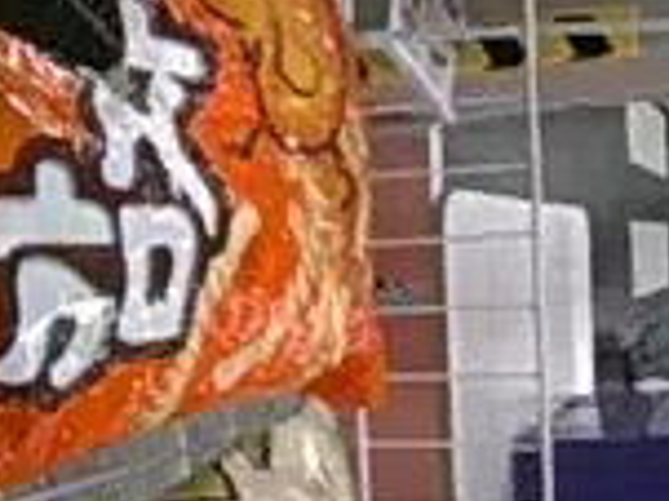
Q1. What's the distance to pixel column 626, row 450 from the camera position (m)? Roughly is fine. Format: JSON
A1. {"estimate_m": 0.93}

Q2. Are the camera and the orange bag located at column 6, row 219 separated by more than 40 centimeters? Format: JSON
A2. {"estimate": false}

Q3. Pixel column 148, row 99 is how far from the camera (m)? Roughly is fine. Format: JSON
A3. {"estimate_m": 0.23}

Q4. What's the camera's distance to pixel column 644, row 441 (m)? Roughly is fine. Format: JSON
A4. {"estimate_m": 0.93}

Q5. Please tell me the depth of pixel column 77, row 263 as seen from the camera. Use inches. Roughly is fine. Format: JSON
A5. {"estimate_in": 8}

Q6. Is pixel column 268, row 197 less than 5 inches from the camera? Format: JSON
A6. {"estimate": false}

